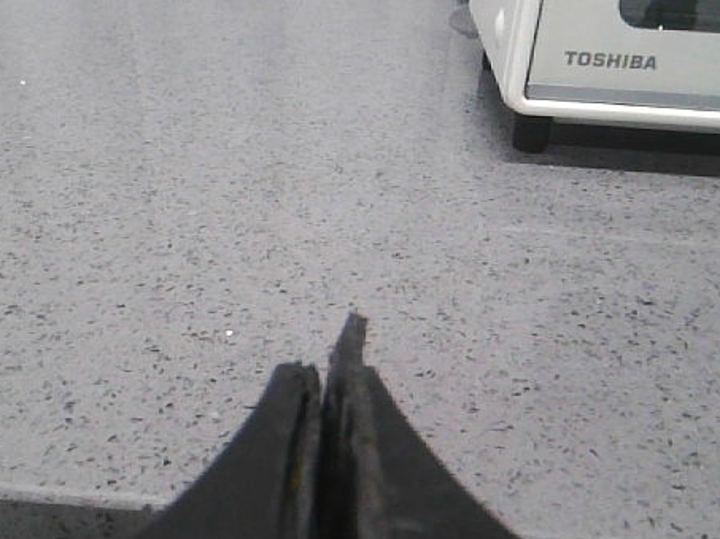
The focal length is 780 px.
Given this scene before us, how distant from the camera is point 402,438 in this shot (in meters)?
0.095

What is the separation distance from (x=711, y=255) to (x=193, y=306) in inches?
7.94

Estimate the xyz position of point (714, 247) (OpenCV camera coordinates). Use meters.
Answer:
(0.141, -0.009, 0.319)

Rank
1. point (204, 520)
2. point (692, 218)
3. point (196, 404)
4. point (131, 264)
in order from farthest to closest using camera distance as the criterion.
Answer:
1. point (692, 218)
2. point (131, 264)
3. point (196, 404)
4. point (204, 520)

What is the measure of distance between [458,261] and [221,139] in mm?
155

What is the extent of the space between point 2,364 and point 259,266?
0.094m

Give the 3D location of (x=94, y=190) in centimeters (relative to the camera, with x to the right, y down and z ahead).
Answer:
(-11.4, -3.4, 33.0)

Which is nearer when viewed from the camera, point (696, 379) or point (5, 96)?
point (696, 379)

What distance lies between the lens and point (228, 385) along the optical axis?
225 mm

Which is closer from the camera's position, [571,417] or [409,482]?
[409,482]

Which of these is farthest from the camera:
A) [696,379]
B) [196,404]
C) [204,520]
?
[696,379]

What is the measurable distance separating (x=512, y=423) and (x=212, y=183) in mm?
182

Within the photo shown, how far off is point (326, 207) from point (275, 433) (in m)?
0.239

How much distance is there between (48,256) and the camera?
0.919 feet

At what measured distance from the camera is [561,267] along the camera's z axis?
11.70 inches

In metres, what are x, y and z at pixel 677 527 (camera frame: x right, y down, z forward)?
(0.076, 0.061, 0.192)

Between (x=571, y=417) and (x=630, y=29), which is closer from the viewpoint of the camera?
(x=571, y=417)

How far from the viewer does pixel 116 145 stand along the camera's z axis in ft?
1.222

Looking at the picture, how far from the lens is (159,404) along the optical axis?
216mm

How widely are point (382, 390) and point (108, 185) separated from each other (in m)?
0.256

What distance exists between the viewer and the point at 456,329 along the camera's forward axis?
0.841 ft

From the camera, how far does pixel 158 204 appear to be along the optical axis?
32.2 cm

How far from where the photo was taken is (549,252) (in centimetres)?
30.8
